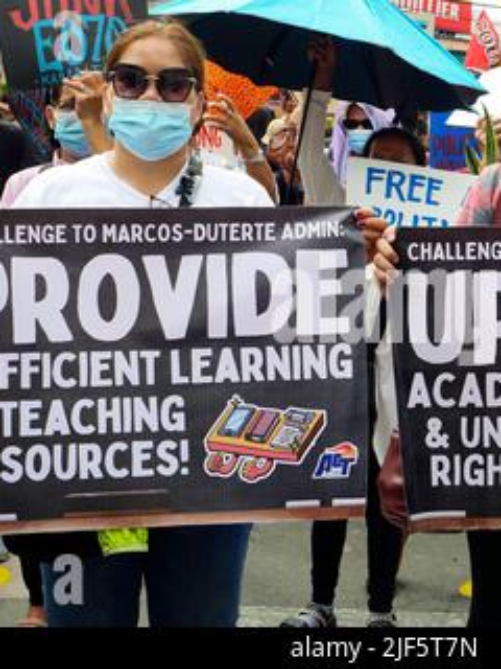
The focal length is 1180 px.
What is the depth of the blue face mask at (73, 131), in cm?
432.0
